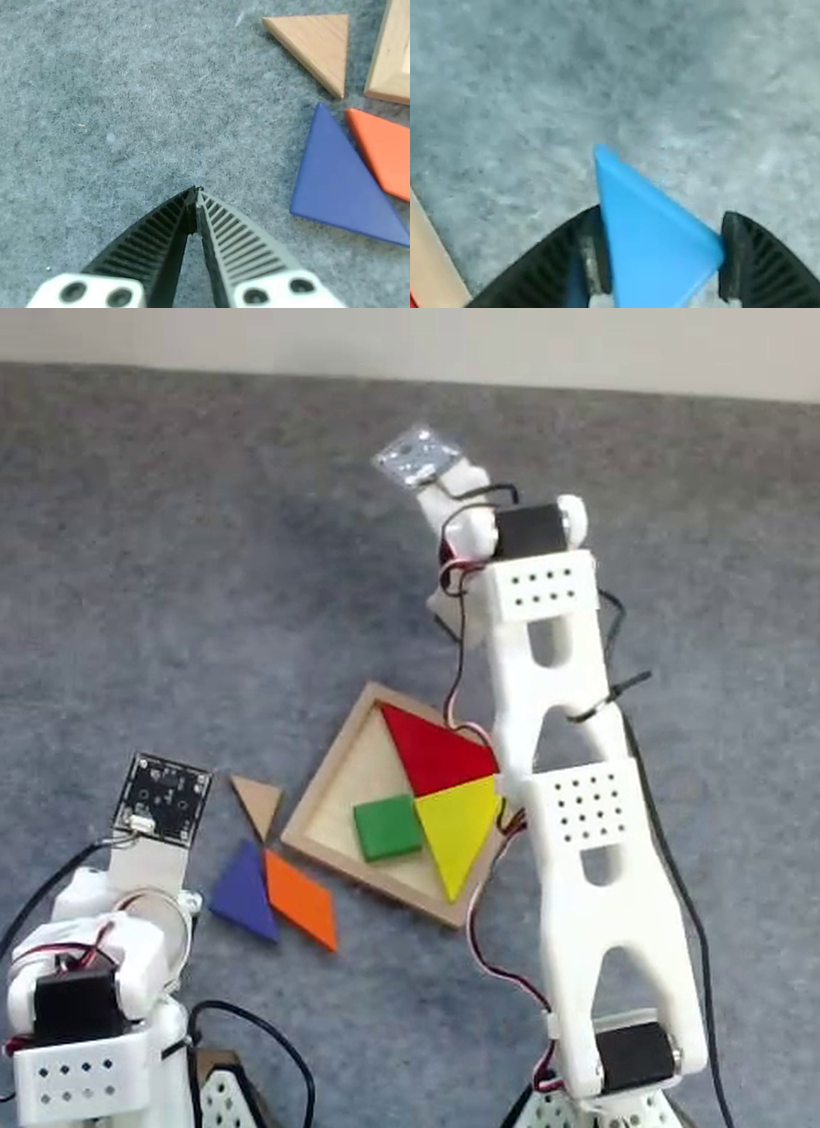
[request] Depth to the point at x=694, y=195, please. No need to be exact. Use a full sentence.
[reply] The camera sees the point at x=694, y=195 at a depth of 160 millimetres.
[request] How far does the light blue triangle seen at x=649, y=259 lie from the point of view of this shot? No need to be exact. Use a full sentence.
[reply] The range from the camera to the light blue triangle seen at x=649, y=259 is 114 millimetres.
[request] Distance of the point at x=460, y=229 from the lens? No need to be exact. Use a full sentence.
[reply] Measured from the camera, the point at x=460, y=229 is 161 millimetres away.
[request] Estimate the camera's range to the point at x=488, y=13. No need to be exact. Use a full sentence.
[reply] Relative to the camera, the point at x=488, y=13 sits at a depth of 147 millimetres.
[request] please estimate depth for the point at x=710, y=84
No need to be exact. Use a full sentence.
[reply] The point at x=710, y=84 lies at roughly 153 millimetres from the camera.
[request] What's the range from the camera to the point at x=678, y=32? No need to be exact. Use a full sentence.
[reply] The camera sees the point at x=678, y=32 at a depth of 149 millimetres.
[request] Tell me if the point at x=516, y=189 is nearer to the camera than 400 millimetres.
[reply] yes
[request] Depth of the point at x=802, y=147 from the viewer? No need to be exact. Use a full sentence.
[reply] The point at x=802, y=147 appears at a camera distance of 158 millimetres.
